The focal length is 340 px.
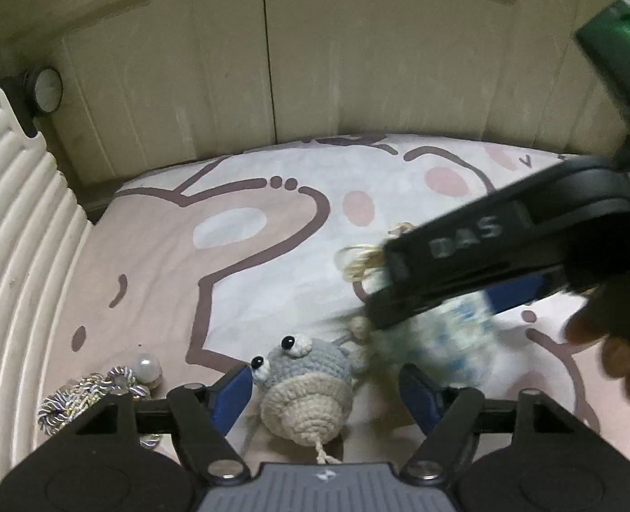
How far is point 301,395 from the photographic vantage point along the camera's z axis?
13.9 centimetres

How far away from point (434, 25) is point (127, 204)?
365 millimetres

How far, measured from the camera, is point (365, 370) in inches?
7.65

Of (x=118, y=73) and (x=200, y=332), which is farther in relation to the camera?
(x=118, y=73)

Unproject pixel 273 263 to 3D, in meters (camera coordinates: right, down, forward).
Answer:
(-0.031, 0.006, 0.255)

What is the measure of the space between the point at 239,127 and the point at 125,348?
0.247 metres

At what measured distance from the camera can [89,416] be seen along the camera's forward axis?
7.0 cm

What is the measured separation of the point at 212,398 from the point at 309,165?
0.884 feet

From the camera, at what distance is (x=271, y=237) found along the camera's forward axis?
0.273m

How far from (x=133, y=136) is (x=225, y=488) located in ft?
1.208

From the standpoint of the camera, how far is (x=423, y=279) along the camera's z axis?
102mm

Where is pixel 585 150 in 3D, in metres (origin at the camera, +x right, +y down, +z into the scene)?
(0.421, -0.182, 0.386)

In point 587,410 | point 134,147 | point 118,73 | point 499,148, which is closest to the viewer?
point 587,410

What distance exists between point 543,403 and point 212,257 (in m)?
0.243

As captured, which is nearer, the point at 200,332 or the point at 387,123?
the point at 200,332

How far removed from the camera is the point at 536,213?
0.241ft

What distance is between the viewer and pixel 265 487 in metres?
0.052

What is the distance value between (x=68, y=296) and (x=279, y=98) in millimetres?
282

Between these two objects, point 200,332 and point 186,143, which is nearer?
point 200,332

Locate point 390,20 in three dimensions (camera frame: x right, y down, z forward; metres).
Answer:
(0.069, -0.232, 0.263)

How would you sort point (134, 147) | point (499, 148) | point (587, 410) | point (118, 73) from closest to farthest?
1. point (587, 410)
2. point (118, 73)
3. point (134, 147)
4. point (499, 148)

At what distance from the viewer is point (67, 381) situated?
0.196 m

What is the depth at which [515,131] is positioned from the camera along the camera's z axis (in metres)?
0.368
